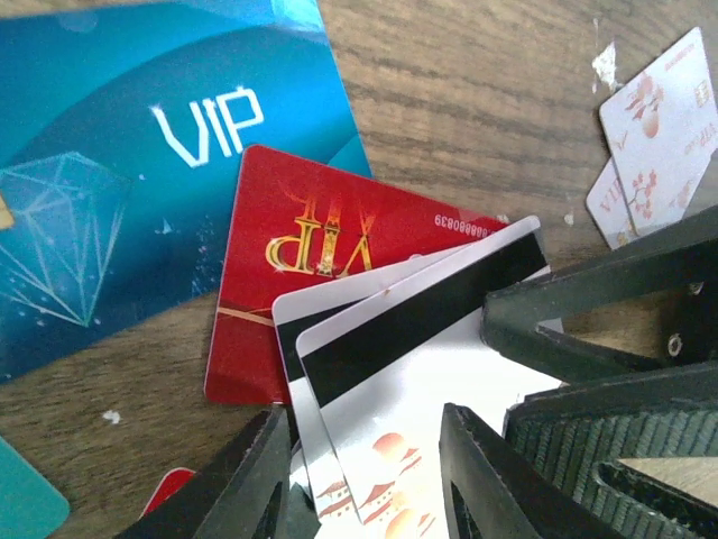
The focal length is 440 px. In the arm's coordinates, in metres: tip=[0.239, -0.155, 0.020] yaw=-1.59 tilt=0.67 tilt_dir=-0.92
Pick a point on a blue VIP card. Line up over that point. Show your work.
Blue VIP card: at (132, 106)
Going straight down, the gripper lands at: (340, 417)
Gap right in the picture ≈ -0.042 m
Gap up in the picture ≈ 0.066 m
Picture right, in the arm's axes = (cos(yaw), sin(yaw)) = (cos(-1.59), sin(-1.59)) = (-0.019, -1.000)
Picture up, in the arm's axes = (-sin(yaw), cos(yaw)) = (1.000, -0.019)
Move = gap right * picture right + gap up * picture up = -0.042 * (-0.019, -1.000) + 0.066 * (1.000, -0.019) = (0.067, 0.041) m
Target = tip + move = (0.239, -0.155) + (0.067, 0.041) = (0.306, -0.114) m
Length of the move = sqrt(0.067^2 + 0.041^2) = 0.079 m
Already lined up (within 0.02 m)? 0.079 >= 0.02, so no
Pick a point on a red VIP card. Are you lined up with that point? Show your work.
Red VIP card: at (312, 224)
Going straight down, the gripper lands at: (340, 417)
Gap right in the picture ≈ -0.006 m
Gap up in the picture ≈ 0.046 m
Picture right, in the arm's axes = (cos(yaw), sin(yaw)) = (cos(-1.59), sin(-1.59)) = (-0.019, -1.000)
Picture up, in the arm's axes = (-sin(yaw), cos(yaw)) = (1.000, -0.019)
Move = gap right * picture right + gap up * picture up = -0.006 * (-0.019, -1.000) + 0.046 * (1.000, -0.019) = (0.046, 0.005) m
Target = tip + move = (0.239, -0.155) + (0.046, 0.005) = (0.285, -0.150) m
Length of the move = sqrt(0.046^2 + 0.005^2) = 0.046 m
Lined up (within 0.02 m)? 0.046 >= 0.02, so no
